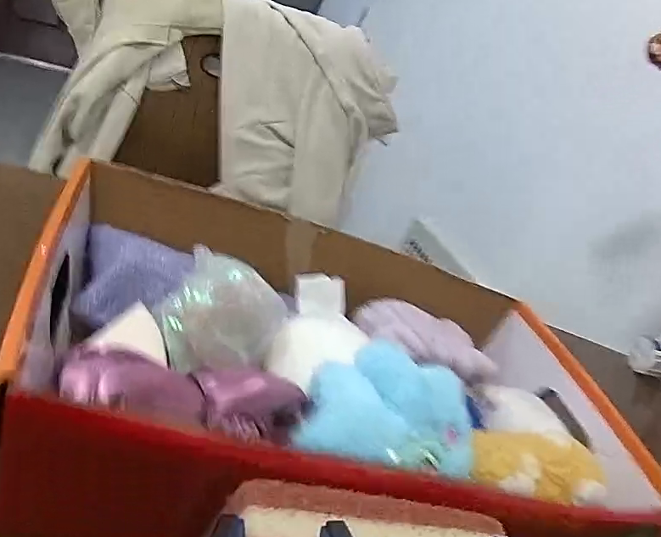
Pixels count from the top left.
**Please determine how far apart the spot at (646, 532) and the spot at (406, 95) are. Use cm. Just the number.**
168.3

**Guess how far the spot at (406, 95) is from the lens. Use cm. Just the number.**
182.4

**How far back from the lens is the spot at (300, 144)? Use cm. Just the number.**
103.2

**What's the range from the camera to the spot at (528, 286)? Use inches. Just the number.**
46.1

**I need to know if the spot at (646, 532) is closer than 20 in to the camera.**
yes

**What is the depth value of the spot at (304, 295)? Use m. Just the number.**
0.377

